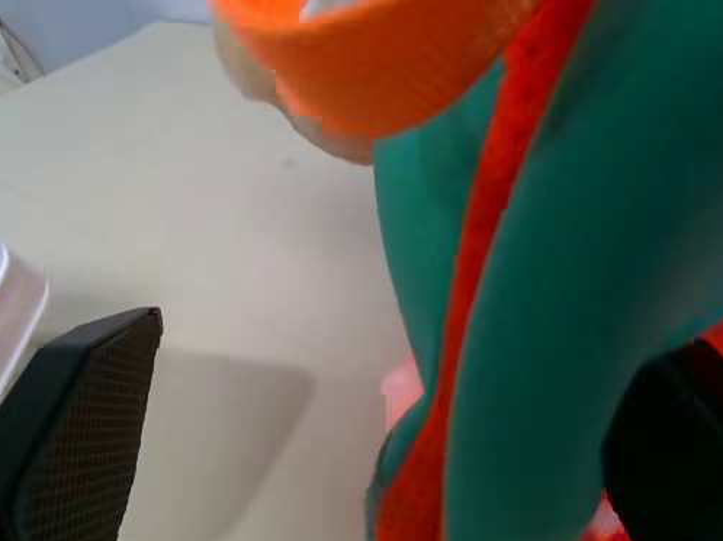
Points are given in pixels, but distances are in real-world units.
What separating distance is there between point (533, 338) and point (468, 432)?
0.018 meters

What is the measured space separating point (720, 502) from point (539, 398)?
0.076ft

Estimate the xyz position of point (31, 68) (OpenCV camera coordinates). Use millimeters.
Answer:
(-539, -331, 892)

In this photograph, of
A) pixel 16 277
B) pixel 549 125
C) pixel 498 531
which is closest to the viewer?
pixel 549 125

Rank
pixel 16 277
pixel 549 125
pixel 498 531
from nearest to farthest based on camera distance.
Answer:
pixel 549 125
pixel 498 531
pixel 16 277

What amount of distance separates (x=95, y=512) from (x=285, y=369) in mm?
209

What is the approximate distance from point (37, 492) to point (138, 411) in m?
0.030

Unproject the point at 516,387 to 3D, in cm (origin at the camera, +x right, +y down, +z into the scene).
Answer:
(1.8, 1.4, 6.8)

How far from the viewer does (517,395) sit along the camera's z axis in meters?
0.068

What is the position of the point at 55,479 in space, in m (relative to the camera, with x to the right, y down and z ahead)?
(-0.034, 0.023, 0.060)

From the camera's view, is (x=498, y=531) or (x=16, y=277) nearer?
(x=498, y=531)

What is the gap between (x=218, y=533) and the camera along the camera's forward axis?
0.722ft

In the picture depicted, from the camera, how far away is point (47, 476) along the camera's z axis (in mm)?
58

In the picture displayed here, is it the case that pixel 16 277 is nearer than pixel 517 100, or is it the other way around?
pixel 517 100

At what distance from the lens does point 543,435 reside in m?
0.071

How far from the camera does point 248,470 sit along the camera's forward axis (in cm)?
23.9

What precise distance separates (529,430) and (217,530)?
0.189 m

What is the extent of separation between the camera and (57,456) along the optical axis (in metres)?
0.061

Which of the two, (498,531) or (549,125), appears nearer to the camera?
(549,125)

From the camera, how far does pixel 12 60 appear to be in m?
0.872

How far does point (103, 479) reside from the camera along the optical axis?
0.235 ft

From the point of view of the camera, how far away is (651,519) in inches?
3.03

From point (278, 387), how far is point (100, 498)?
20.1 centimetres
